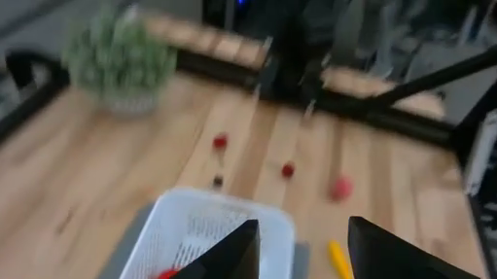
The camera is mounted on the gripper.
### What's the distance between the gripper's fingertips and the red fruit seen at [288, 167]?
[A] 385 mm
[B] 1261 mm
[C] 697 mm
A

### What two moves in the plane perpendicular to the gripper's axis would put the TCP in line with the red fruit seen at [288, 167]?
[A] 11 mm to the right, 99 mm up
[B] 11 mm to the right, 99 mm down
B

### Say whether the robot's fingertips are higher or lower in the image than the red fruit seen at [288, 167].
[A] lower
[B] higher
A

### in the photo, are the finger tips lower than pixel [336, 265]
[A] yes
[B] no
B

